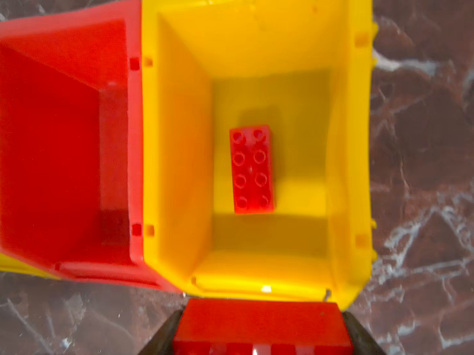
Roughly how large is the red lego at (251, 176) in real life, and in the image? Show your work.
Actual span ≈ 6.2 cm
Edge pixels: (249, 127), (254, 213)
Span in pixels = √((254 - 249)² + (213 - 127)²) = 86 px
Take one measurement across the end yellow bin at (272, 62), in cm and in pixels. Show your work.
Actual span ≈ 11.7 cm
Edge pixels: (144, 154), (367, 154)
Span in pixels = 367 - 144 = 223 px
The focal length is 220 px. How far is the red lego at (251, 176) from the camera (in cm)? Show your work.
Depth = focal length · actual span / span in pixels = 220 · 6.2 / 86 = 15.9 cm
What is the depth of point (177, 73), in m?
0.14
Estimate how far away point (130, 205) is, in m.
0.13
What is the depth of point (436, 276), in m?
0.17
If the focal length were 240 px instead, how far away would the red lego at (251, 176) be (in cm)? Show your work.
Depth = focal length · actual span / span in pixels = 240 · 6.2 / 86 = 17.3 cm
